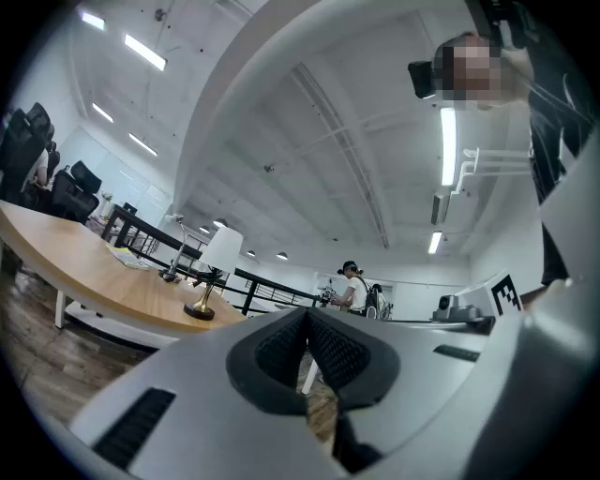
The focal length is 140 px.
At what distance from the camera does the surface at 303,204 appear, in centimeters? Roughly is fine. 442 cm
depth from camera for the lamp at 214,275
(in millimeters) 545 mm
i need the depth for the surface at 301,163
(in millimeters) 2944 mm
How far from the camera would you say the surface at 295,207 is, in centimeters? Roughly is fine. 452 cm
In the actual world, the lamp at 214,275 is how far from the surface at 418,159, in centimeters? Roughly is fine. 325 cm
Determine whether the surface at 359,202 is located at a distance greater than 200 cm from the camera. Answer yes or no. yes
